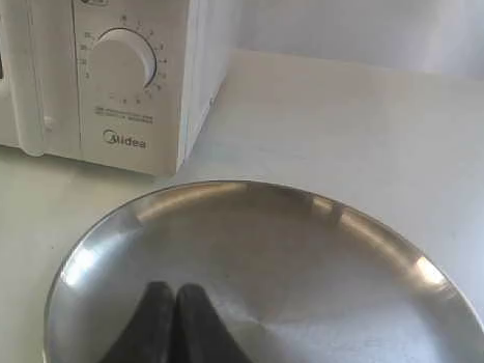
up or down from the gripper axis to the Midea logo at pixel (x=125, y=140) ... down
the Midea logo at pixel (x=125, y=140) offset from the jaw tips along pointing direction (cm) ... 30.5
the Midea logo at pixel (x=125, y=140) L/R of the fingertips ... left
